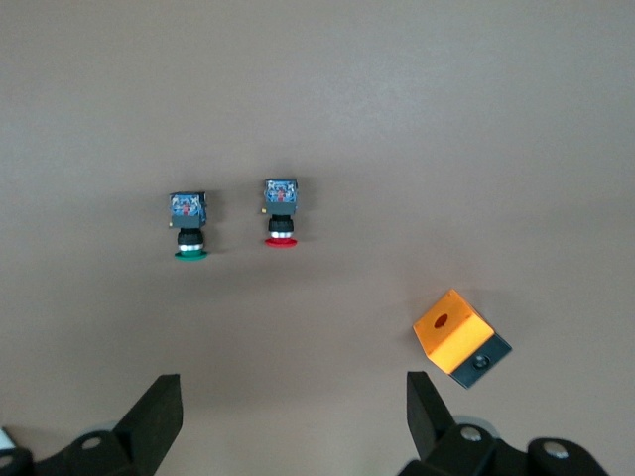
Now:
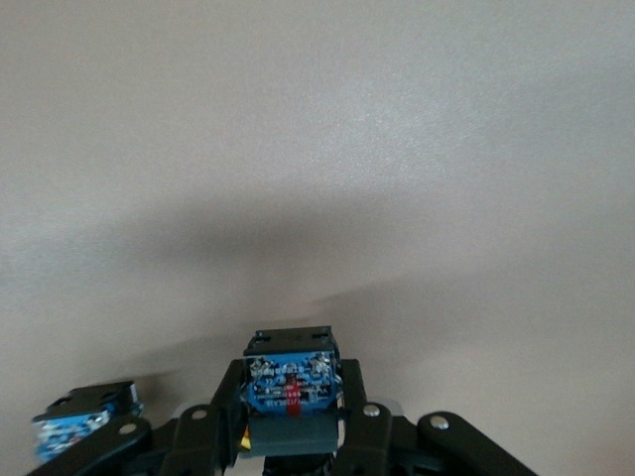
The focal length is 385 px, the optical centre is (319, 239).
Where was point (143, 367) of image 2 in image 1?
[212, 185]
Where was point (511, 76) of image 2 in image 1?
[384, 83]
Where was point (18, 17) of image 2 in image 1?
[183, 25]
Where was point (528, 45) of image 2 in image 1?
[392, 71]
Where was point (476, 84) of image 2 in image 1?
[369, 84]
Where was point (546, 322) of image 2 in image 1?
[386, 191]
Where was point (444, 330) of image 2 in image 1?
[342, 188]
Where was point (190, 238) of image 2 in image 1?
[241, 131]
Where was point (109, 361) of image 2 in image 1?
[197, 180]
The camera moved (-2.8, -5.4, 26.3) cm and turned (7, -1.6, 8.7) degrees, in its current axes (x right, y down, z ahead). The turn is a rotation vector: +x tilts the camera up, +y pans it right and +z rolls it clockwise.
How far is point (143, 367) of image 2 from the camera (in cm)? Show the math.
In image 1: (212, 185)
Lens distortion: small
With the camera's turn undone = (212, 185) rotated by (-7, 1.6, -8.7) degrees = (221, 248)
Disparity in y = 248 - 367 = -119 px
Pixels from centre = 248 - 239 = 9 px
Depth = (focal length * move down - pixels from centre * move ahead) / disparity = (385 * (-5.4) - 9 * 26.3) / (-119) = (-2079 - 236.7) / (-119) = -2315.7 / (-119) = 19.5 cm
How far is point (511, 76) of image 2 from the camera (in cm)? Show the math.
In image 1: (384, 83)
Lens distortion: small
With the camera's turn undone = (384, 83) rotated by (-7, 1.6, -8.7) degrees = (372, 126)
Disparity in x = 372 - 511 = -139 px
Pixels from centre = 372 - 319 = 53 px
Depth = (focal length * move right - pixels from centre * move ahead) / disparity = (385 * (-2.8) - 53 * 26.3) / (-139) = (-1078 - 1393.9) / (-139) = -2471.9 / (-139) = 17.8 cm
